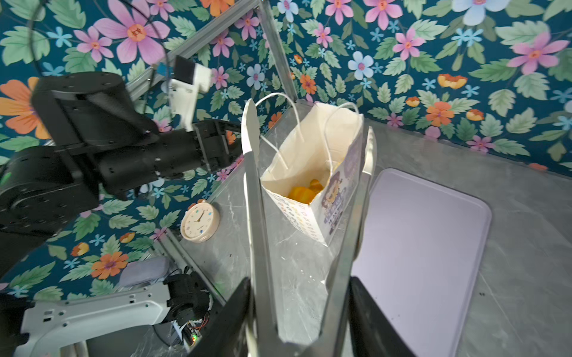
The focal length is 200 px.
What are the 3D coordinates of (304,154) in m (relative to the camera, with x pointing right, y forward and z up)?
(0.012, 0.489, 0.040)

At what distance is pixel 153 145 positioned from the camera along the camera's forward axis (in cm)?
25.2

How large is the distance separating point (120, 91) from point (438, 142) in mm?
752

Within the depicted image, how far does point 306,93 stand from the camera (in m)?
0.903

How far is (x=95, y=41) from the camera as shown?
0.446 meters

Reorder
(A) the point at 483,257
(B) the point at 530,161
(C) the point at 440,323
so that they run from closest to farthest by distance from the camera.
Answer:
(C) the point at 440,323 → (A) the point at 483,257 → (B) the point at 530,161

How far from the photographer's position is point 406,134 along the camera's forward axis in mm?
672

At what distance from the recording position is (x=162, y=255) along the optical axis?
0.676 m

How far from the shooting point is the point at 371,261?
49.9 cm

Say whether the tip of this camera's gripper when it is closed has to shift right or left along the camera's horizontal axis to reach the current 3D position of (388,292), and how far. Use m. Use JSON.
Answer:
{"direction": "right", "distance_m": 0.203}

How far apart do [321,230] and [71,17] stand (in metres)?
0.666

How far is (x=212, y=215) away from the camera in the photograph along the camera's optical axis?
66.9cm

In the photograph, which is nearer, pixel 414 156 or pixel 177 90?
pixel 177 90

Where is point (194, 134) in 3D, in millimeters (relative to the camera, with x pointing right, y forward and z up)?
(-145, 278, 50)

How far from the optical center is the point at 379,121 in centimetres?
74.5

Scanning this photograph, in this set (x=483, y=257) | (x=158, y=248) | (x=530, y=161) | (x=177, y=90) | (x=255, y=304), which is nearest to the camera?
(x=255, y=304)

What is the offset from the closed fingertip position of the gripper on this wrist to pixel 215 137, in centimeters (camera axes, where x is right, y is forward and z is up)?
(-11.5, 18.2, 9.6)

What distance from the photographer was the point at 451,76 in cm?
50.6

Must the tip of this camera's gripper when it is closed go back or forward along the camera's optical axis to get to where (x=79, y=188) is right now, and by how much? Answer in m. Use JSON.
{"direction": "forward", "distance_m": 0.108}

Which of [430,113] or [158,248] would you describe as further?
[158,248]

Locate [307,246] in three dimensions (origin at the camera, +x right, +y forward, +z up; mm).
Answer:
(22, 566, -196)

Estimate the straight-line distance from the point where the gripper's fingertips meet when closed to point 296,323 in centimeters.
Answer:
48.0

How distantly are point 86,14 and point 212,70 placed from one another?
29.0 cm

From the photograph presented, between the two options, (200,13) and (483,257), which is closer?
(483,257)

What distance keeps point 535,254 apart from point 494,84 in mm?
362

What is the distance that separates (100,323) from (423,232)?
0.675 meters

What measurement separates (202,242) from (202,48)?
578mm
